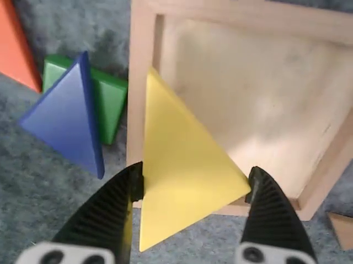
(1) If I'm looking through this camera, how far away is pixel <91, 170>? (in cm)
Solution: 13.9 centimetres
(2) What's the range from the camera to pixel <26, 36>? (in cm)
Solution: 12.4 centimetres
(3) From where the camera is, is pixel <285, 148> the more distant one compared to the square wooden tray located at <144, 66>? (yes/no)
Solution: yes
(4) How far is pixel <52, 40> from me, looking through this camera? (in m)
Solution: 0.125 metres
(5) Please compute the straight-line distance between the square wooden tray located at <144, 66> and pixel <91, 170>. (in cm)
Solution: 6.5 centimetres
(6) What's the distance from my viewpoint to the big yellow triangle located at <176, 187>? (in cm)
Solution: 11.8 centimetres
